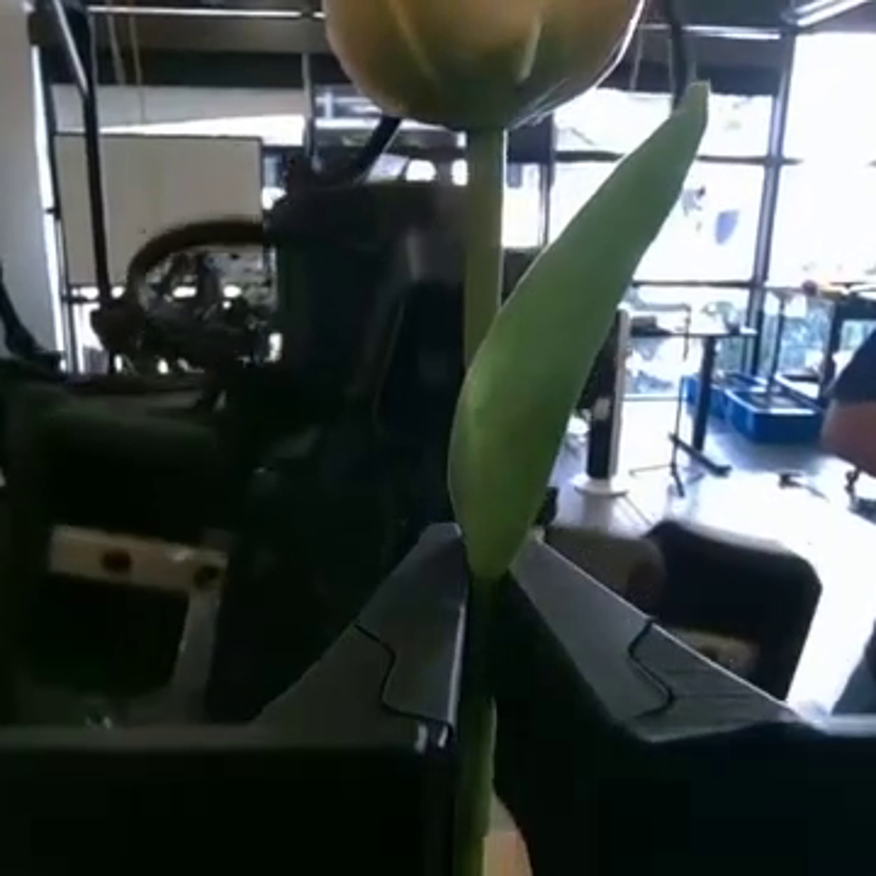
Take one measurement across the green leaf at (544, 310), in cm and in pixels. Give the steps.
True span ≈ 1.1 cm
Edges: (512, 296), (603, 337)
Span in the image = √((603 - 512)² + (337 - 296)²) = 100 px
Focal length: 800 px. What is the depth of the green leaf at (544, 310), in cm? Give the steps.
Distance = focal length × true span / span in the image = 800 × 1.1 / 100 = 8.8 cm
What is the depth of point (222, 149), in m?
4.315
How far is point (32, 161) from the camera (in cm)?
418.4
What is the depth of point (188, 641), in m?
0.180
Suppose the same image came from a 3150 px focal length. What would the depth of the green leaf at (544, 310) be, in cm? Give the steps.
Distance = focal length × true span / span in the image = 3150 × 1.1 / 100 = 34.7 cm
